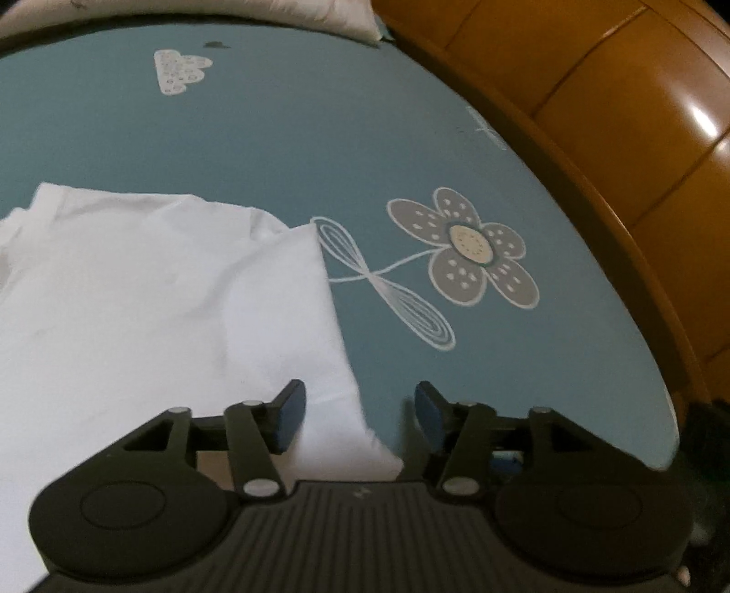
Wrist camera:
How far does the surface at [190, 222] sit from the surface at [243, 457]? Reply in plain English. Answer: Somewhere around 0.154 m.
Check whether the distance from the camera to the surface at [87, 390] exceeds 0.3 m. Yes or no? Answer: No
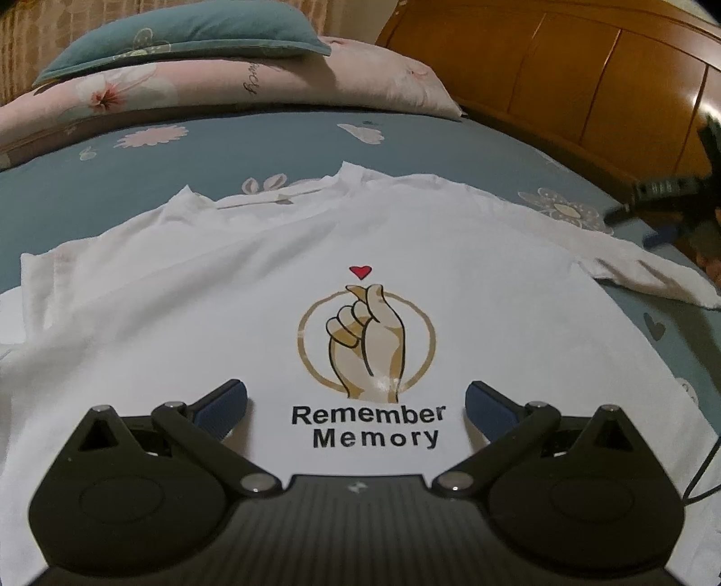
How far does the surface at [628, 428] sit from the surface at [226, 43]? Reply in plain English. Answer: Somewhere around 0.815 m.
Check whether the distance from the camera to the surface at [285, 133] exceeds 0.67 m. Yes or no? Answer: No
